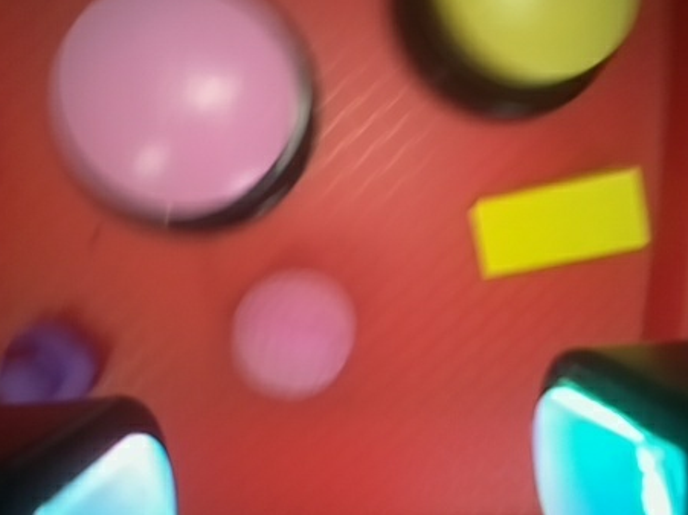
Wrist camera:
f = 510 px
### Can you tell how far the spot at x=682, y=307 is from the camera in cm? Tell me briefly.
It's roughly 19.3 centimeters from the lens.

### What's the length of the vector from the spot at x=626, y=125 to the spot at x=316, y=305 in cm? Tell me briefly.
That's roughly 14.5 centimeters.

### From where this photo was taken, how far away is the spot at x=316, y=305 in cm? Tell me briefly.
Looks like 15.6 centimeters.

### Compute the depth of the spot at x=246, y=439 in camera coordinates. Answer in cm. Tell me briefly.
The spot at x=246, y=439 sits about 19.1 centimeters away.

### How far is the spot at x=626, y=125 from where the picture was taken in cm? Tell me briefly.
19.4 centimeters, roughly.

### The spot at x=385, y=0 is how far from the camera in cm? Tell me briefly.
17.7 centimeters, roughly.

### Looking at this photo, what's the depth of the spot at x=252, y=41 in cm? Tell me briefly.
The depth is 14.2 centimeters.

